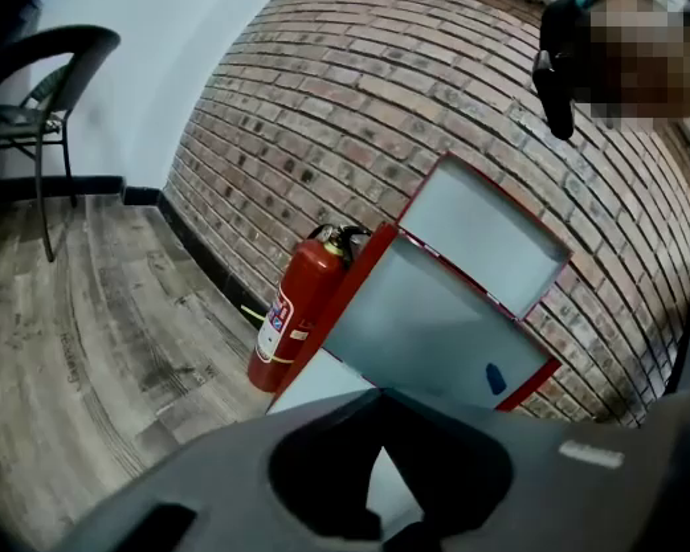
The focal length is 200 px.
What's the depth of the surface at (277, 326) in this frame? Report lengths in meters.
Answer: The camera is 0.409 m from the surface at (277, 326).
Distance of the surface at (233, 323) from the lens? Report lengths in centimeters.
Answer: I'd estimate 63.6 cm.
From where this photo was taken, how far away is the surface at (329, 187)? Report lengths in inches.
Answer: That's 19.4 in.
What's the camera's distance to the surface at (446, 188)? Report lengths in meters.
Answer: 0.374 m or so.
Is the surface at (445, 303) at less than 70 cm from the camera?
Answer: Yes
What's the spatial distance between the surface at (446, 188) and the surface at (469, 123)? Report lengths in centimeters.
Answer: About 17.4 cm apart.
